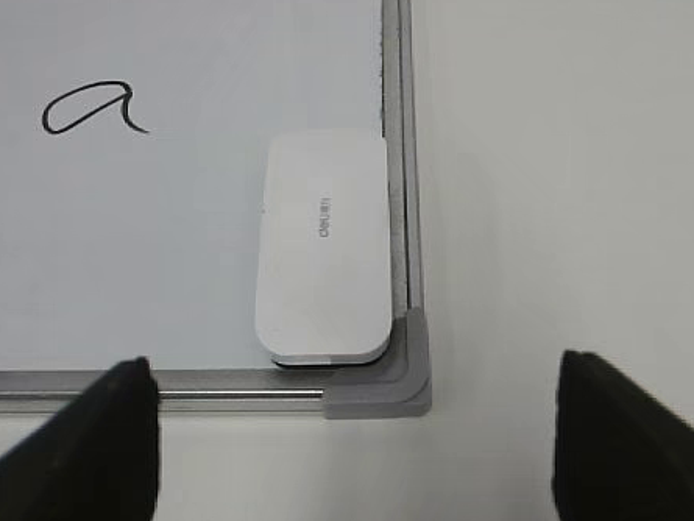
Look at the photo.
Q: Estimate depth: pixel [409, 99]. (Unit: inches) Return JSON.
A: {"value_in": 17.4}
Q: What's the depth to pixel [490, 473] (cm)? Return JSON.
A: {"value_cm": 32.1}
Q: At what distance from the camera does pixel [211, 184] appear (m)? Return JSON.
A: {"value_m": 0.411}
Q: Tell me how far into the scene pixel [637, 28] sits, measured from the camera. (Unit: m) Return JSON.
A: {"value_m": 0.468}
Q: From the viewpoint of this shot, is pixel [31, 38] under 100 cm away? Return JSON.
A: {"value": true}
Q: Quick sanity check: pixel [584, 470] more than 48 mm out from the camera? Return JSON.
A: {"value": true}
